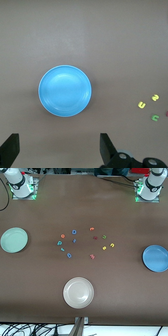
Is the fingertip distance to the blue plate at 64,91 shorter than 500mm?
A: No B: Yes
B: Yes
